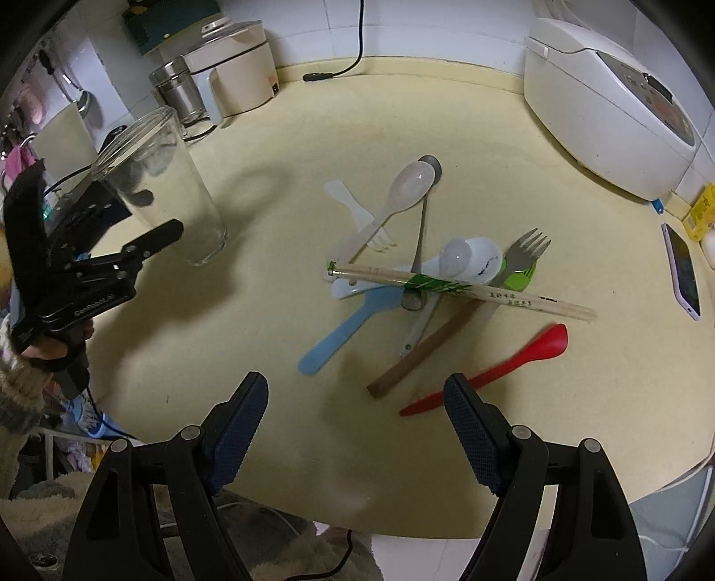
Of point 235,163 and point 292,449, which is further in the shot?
point 235,163

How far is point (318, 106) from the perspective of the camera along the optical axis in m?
0.380

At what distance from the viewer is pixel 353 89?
40.0 cm

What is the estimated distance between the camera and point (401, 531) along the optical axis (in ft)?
0.453

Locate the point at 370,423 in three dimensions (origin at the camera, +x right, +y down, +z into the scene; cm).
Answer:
(0.9, 7.9, 17.4)

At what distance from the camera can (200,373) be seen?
0.202 m

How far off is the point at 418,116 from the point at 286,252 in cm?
29.0

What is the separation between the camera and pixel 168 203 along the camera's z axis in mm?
174

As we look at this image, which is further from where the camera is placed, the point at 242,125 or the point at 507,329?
the point at 242,125

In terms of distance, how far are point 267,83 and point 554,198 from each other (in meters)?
0.539

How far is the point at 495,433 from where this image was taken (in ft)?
0.237

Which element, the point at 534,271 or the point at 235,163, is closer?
the point at 534,271

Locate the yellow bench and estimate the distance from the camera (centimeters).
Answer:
(277,148), 33.2 centimeters

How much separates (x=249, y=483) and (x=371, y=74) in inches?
26.75

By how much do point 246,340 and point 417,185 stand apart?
0.210 meters

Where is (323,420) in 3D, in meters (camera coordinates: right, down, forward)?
(-0.023, 0.079, 0.178)

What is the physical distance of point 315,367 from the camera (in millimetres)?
195

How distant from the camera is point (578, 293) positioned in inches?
7.54

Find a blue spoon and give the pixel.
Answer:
(349, 330)
